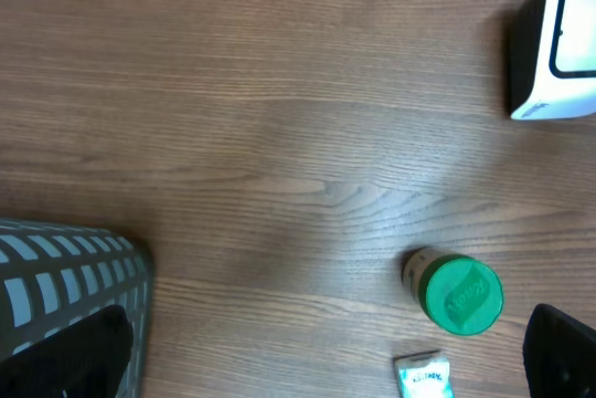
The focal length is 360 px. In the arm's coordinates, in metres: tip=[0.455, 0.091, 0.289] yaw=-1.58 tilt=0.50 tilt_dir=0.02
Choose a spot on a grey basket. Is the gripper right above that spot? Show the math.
Grey basket: pixel (41, 272)
Spot straight below the gripper: (308, 243)
Error right in the image ≈ -0.149 m
Error up in the image ≈ -0.004 m
Image right, in the arm's axes = (cos(yaw), sin(yaw)) = (cos(-1.58), sin(-1.58)) = (-0.009, -1.000)
Image up, in the arm's axes = (-sin(yaw), cos(yaw)) = (1.000, -0.009)
Move = error right × image right + error up × image up = -0.149 × (-0.009, -1.000) + (-0.004) × (1.000, -0.009) = (-0.003, 0.149) m
New position = tip + move = (0.455, 0.091) + (-0.003, 0.149) = (0.452, 0.240) m
Length of the move = √((-0.003)² + 0.149²) = 0.149 m
Lined up (within 0.02 m)? 0.149 ≥ 0.02, so no
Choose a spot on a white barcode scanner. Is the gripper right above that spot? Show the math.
White barcode scanner: pixel (575, 37)
Spot straight below the gripper: (308, 243)
Error right in the image ≈ 0.231 m
Error up in the image ≈ 0.188 m
Image right, in the arm's axes = (cos(yaw), sin(yaw)) = (cos(-1.58), sin(-1.58)) = (-0.009, -1.000)
Image up, in the arm's axes = (-sin(yaw), cos(yaw)) = (1.000, -0.009)
Move = error right × image right + error up × image up = 0.231 × (-0.009, -1.000) + 0.188 × (1.000, -0.009) = (0.186, -0.233) m
New position = tip + move = (0.455, 0.091) + (0.186, -0.233) = (0.641, -0.142) m
Length of the move = √(0.186² + (-0.233)²) = 0.298 m
Lined up (within 0.02 m)? 0.298 ≥ 0.02, so no
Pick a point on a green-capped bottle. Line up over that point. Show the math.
Green-capped bottle: pixel (453, 282)
Spot straight below the gripper: (308, 243)
Error right in the image ≈ 0.122 m
Error up in the image ≈ -0.024 m
Image right, in the arm's axes = (cos(yaw), sin(yaw)) = (cos(-1.58), sin(-1.58)) = (-0.009, -1.000)
Image up, in the arm's axes = (-sin(yaw), cos(yaw)) = (1.000, -0.009)
Move = error right × image right + error up × image up = 0.122 × (-0.009, -1.000) + (-0.024) × (1.000, -0.009) = (-0.025, -0.122) m
New position = tip + move = (0.455, 0.091) + (-0.025, -0.122) = (0.430, -0.031) m
Length of the move = √((-0.025)² + (-0.122)²) = 0.125 m
Lined up before moving (within 0.02 m)? 0.125 ≥ 0.02, so no
